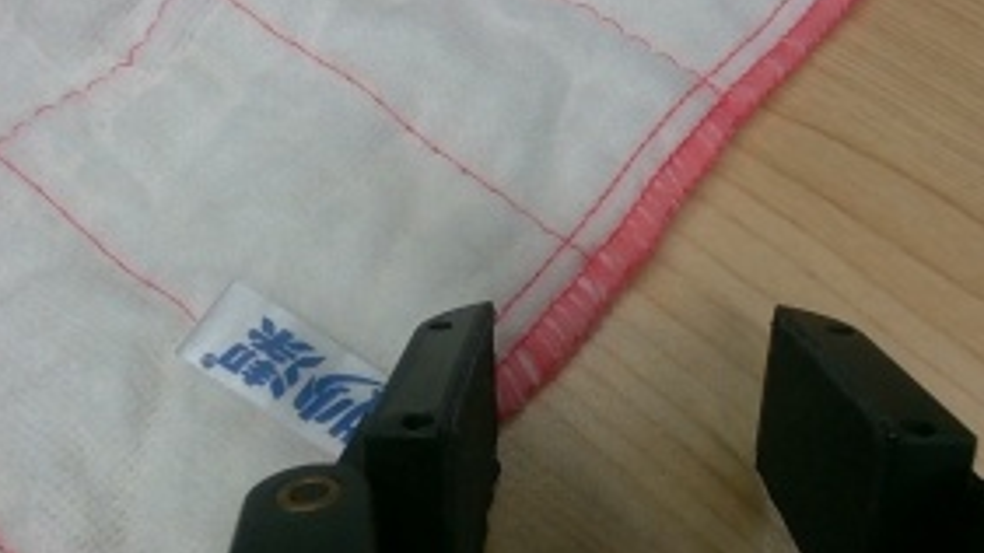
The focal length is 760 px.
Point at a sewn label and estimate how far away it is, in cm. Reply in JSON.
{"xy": [288, 358], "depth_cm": 11.4}
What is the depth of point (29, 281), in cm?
11.5
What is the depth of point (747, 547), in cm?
10.8
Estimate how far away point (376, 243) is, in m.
0.123
